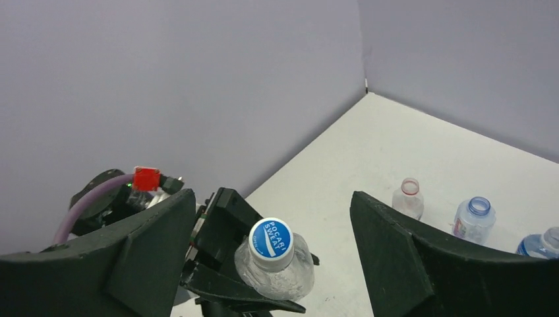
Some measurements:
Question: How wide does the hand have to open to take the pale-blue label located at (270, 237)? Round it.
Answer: I'd estimate 1 in.

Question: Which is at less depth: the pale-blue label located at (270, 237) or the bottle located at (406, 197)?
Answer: That's the pale-blue label.

